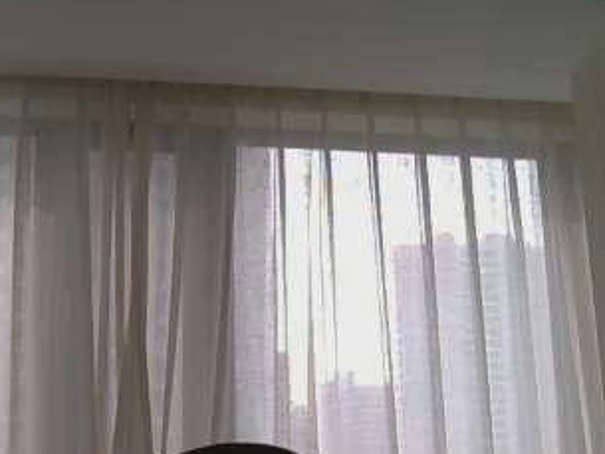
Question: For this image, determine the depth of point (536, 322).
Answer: Maybe 287.0 cm.

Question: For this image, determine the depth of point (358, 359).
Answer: Maybe 268.0 cm.

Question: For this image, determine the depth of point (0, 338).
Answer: Maybe 239.7 cm.

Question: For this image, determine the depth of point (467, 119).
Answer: Maybe 304.9 cm.

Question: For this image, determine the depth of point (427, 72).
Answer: Maybe 261.1 cm.

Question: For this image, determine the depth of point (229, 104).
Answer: Maybe 286.0 cm.

